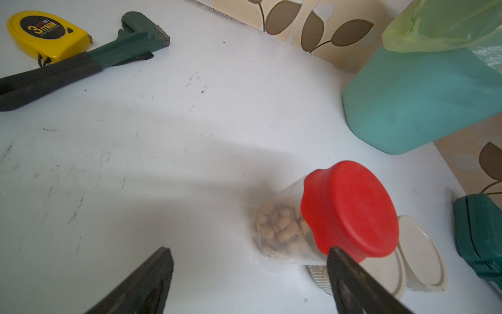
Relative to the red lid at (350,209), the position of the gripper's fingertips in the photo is lower.
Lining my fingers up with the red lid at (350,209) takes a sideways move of 6.7 centimetres to the right.
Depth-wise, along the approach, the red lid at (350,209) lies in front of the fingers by 2.7 centimetres.
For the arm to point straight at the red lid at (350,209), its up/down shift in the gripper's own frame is 0.6 centimetres up.
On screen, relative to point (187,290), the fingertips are higher.
